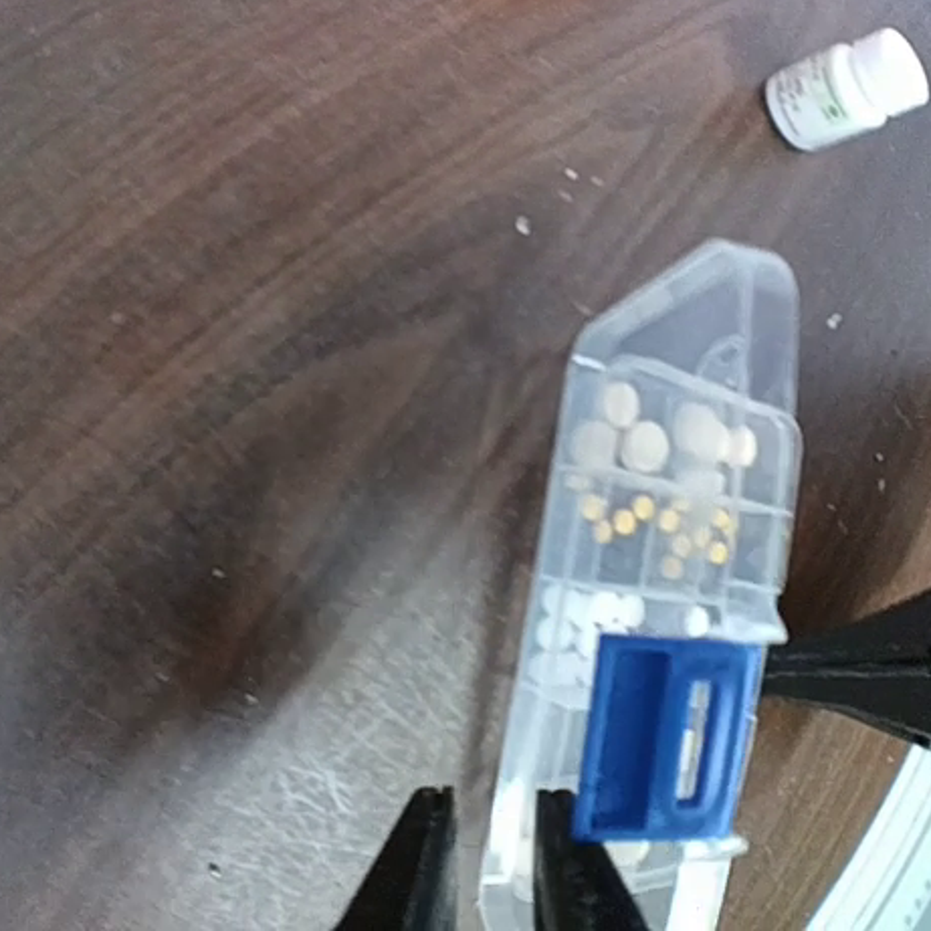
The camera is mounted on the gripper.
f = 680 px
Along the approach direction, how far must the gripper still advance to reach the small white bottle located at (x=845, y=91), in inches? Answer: 5.5in
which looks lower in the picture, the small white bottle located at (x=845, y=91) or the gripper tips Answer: the gripper tips
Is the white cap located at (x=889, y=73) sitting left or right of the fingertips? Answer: right
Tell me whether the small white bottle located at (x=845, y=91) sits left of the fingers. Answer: no
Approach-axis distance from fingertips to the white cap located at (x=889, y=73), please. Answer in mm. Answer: 129mm
